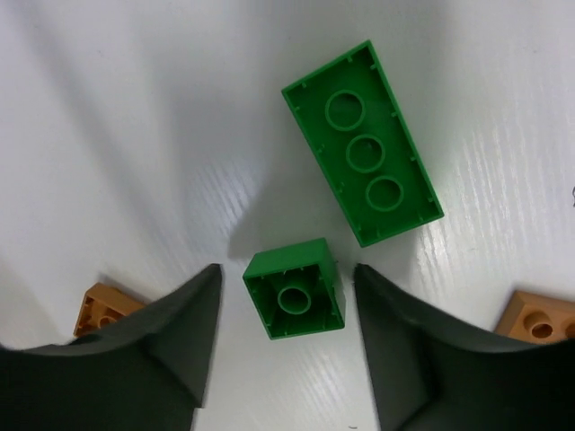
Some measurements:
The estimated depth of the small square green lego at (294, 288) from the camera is 0.133 m.
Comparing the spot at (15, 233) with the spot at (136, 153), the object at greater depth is the spot at (15, 233).
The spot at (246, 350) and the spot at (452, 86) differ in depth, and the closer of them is the spot at (452, 86).
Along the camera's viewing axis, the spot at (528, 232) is 0.132 m out.
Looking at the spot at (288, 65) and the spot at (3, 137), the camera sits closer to the spot at (288, 65).
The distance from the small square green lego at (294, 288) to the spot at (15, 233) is 0.145 m.
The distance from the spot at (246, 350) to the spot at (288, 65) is 0.134 m.
